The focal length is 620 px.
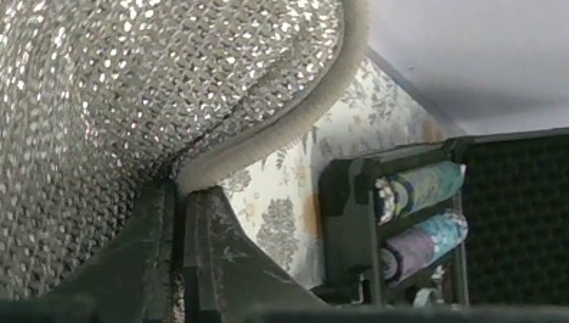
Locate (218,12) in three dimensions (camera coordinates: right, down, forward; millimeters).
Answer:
(-13, -29, 118)

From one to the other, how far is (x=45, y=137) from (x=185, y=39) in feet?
0.114

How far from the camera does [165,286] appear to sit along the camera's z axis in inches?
3.37

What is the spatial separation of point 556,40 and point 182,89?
0.594 meters

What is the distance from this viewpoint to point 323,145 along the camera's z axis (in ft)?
1.848

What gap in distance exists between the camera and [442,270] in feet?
2.140

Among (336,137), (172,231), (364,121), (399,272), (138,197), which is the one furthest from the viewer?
(364,121)

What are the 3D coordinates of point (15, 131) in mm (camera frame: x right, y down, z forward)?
(-54, -6, 117)

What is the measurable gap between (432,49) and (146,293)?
641mm

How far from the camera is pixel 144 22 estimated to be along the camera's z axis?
0.379 ft

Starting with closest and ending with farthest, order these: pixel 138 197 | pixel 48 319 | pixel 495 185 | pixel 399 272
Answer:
1. pixel 48 319
2. pixel 138 197
3. pixel 399 272
4. pixel 495 185

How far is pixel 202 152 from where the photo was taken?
0.424 ft

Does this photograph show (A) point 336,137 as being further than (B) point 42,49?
Yes

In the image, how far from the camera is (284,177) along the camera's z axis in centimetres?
51.0

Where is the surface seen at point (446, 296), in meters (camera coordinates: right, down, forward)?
(0.161, 0.136, 0.667)

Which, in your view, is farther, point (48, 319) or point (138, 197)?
point (138, 197)

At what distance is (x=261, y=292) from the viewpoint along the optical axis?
8.2 centimetres

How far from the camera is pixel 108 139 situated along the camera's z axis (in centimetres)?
12.3

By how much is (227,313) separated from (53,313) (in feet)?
0.137

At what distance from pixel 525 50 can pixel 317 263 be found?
31.9 centimetres

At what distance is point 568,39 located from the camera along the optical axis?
0.632 metres

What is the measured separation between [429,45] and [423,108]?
0.126 metres

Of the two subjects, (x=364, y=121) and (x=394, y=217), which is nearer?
(x=394, y=217)
